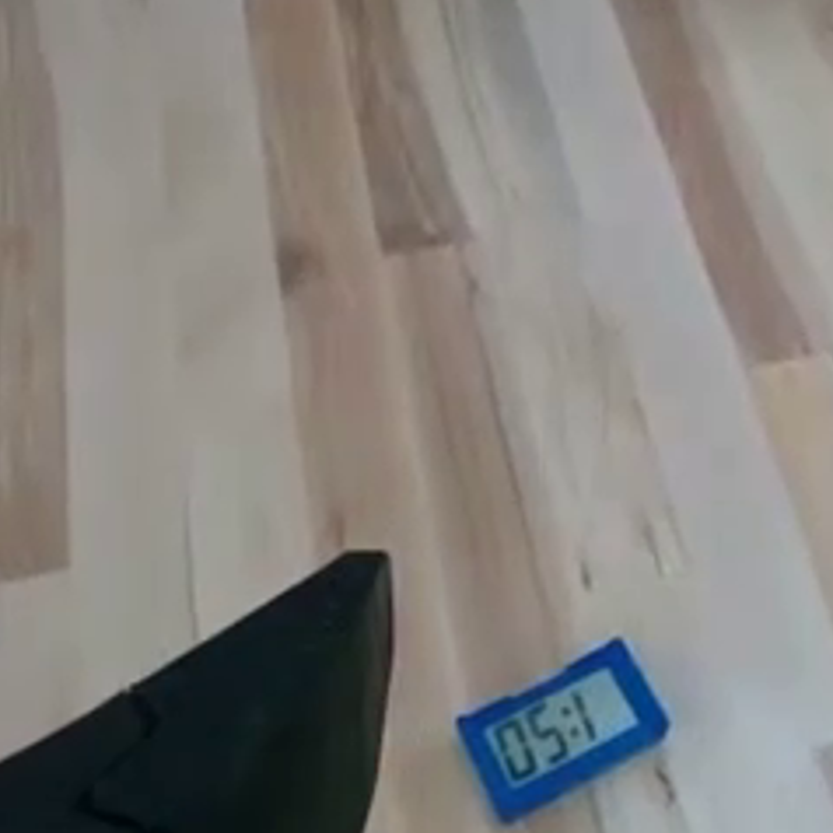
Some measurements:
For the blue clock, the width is 0.04 meters.
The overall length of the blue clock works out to 0.06 meters.
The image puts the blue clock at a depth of 0.37 meters.
